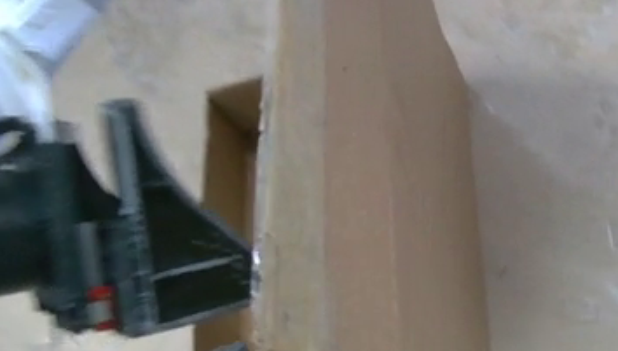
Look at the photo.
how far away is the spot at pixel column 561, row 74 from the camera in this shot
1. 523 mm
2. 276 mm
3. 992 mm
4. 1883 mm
1

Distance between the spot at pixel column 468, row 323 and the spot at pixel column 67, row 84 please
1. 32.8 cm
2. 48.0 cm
2

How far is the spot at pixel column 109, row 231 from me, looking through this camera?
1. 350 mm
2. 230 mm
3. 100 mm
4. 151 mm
1

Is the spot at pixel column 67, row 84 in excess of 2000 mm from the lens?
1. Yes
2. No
2

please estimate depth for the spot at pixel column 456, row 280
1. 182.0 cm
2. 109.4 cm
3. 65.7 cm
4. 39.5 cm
4

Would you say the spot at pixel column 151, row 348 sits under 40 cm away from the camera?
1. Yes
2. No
2

